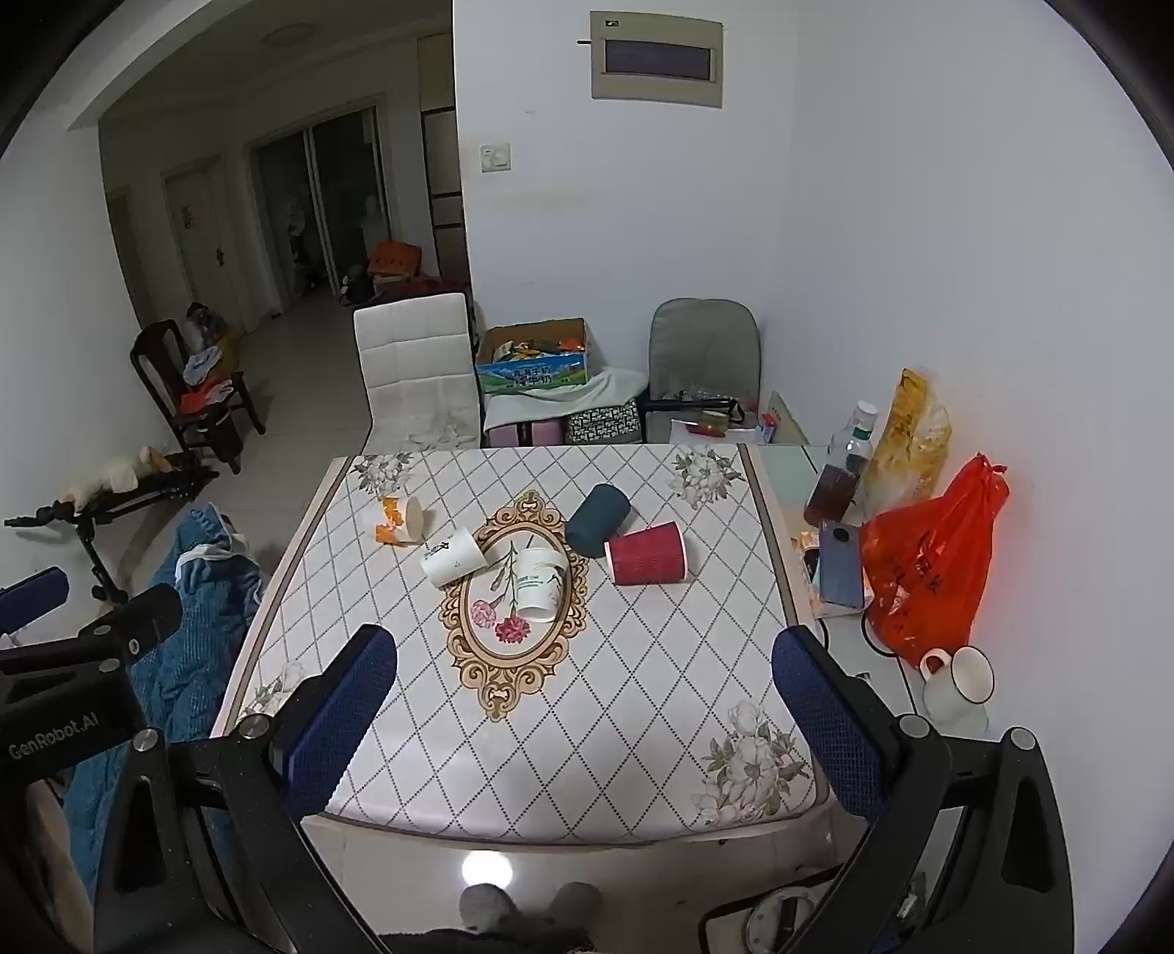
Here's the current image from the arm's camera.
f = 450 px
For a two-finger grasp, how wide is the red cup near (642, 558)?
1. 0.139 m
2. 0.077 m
2. 0.077 m
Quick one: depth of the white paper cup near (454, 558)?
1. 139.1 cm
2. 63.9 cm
2. 63.9 cm
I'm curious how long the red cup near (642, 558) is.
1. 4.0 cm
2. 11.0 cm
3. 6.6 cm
2. 11.0 cm
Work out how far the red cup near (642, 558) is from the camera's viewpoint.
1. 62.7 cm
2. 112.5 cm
1. 62.7 cm
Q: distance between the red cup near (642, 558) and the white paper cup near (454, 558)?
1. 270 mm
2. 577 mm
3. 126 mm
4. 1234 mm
1. 270 mm
